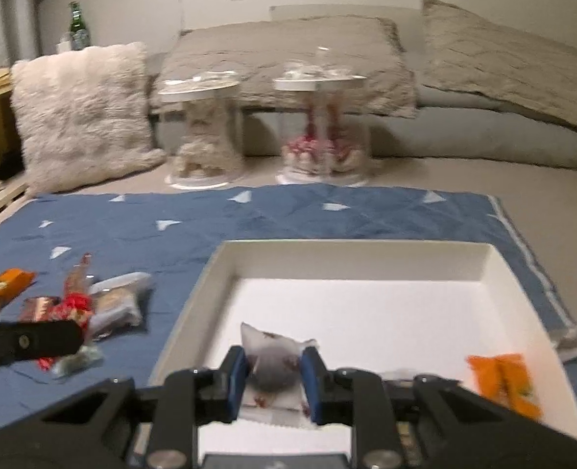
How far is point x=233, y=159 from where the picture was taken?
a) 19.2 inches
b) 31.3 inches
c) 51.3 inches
b) 31.3 inches
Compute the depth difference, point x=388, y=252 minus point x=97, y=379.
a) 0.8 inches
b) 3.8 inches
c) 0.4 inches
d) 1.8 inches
b) 3.8 inches
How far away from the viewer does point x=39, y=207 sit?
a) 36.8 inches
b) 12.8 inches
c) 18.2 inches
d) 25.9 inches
d) 25.9 inches
